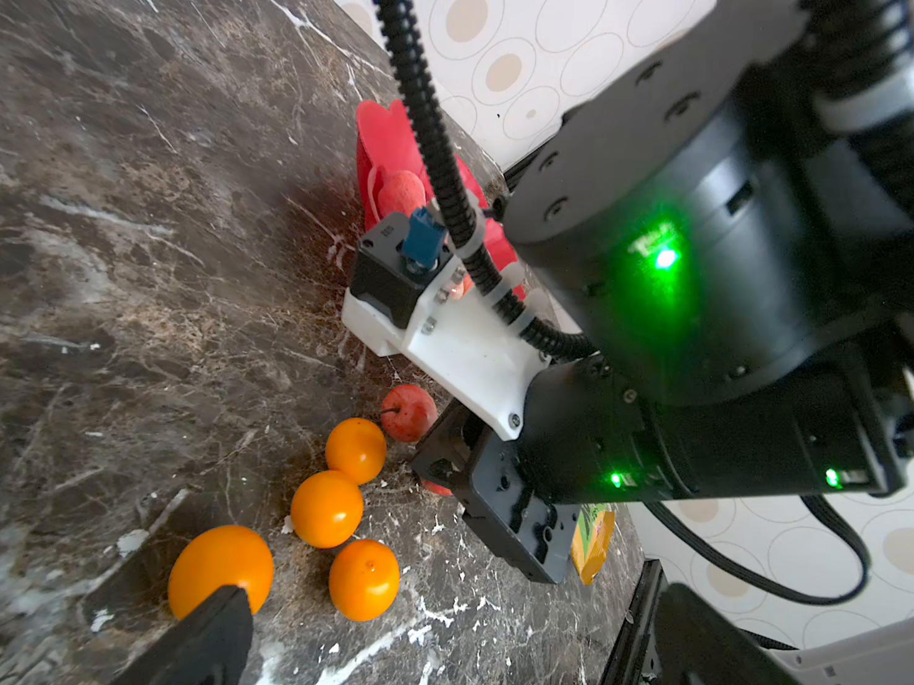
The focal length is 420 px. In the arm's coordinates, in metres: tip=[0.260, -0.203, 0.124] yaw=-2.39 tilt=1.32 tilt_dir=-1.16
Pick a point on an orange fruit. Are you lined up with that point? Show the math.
Orange fruit: pixel (227, 554)
Where the gripper would land if lowered straight down: (194, 651)
Offset right in the picture ≈ -0.011 m (measured in the arm's xy plane; from this camera angle, the point appears right of the landing spot)
Offset up in the picture ≈ 0.024 m
Picture right, in the arm's axes = (cos(yaw), sin(yaw)) = (cos(-2.39), sin(-2.39)) = (-0.731, -0.683)
Picture up, in the arm's axes = (-sin(yaw), cos(yaw)) = (0.683, -0.731)
Move = offset right * picture right + offset up * picture up = -0.011 * (-0.731, -0.683) + 0.024 * (0.683, -0.731) = (0.024, -0.010) m
Target = tip + move = (0.260, -0.203) + (0.024, -0.010) = (0.284, -0.213) m
Distance to move = sqrt(0.024^2 + (-0.010)^2) = 0.026 m
Lined up (within 0.02 m)? 0.026 >= 0.02, so no
